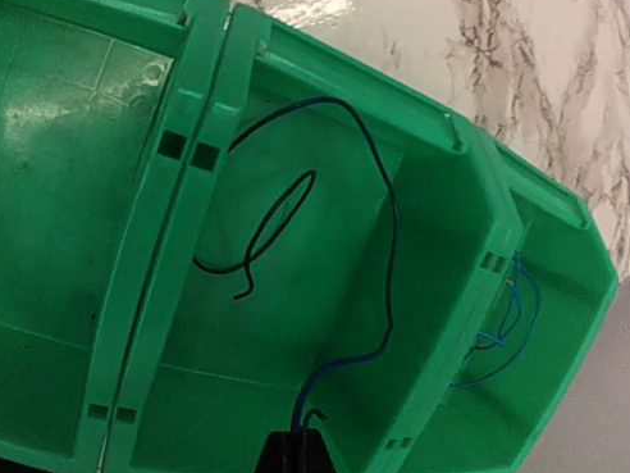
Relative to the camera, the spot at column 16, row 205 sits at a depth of 16.3 centimeters.
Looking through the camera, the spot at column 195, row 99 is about 10.9 centimeters away.
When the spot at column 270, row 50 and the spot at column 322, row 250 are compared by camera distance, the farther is the spot at column 322, row 250.
